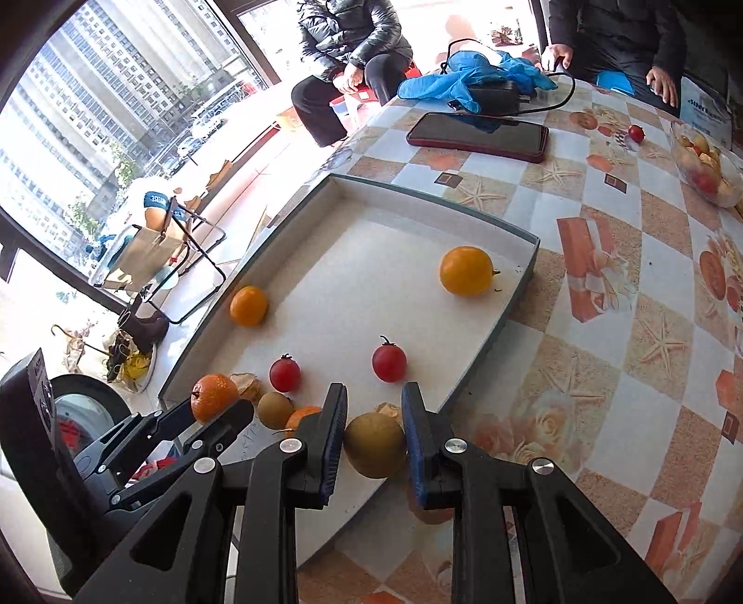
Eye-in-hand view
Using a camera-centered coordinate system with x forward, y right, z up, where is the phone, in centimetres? (23.4, 14.8, 18.9)
